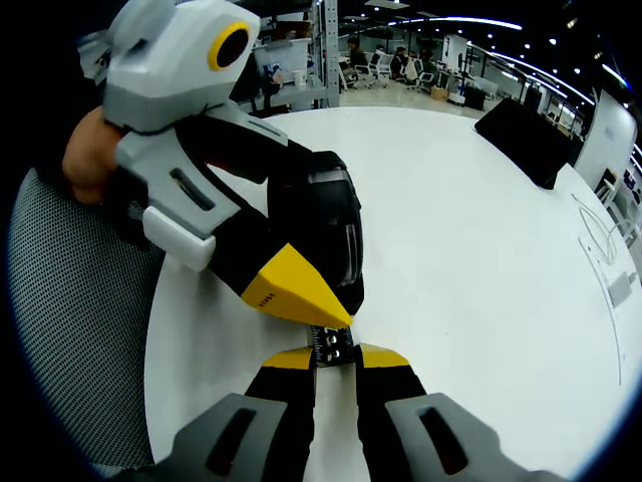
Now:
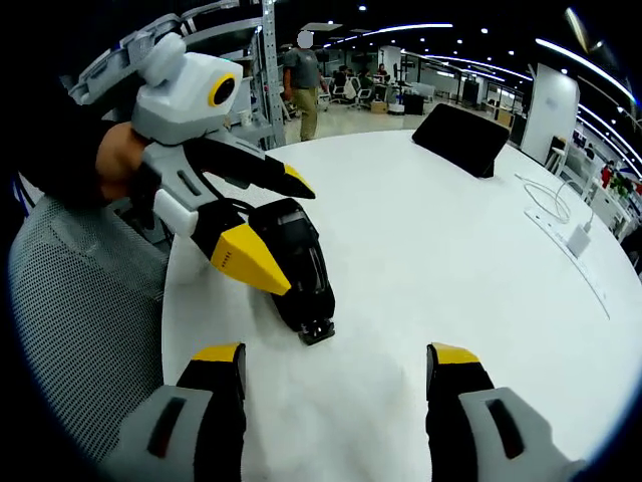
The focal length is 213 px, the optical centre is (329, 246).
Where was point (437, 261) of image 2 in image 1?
[490, 271]
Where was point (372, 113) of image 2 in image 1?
[432, 99]
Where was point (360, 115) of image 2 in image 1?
[419, 98]
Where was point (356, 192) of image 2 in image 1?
[411, 168]
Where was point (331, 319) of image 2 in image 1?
[354, 316]
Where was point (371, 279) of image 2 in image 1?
[413, 275]
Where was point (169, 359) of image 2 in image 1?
[160, 320]
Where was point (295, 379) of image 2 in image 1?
hidden
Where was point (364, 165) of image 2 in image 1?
[423, 142]
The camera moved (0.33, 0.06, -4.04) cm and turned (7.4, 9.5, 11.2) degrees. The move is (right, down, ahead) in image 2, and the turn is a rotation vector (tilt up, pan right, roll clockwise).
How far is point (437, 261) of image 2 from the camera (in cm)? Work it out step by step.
In image 1: (490, 271)
Lens distortion: too large to triangulate
Estimated depth ~ 21.1 cm
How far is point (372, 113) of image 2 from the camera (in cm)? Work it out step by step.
In image 1: (432, 99)
Lens distortion: too large to triangulate
Estimated depth ~ 360.5 cm
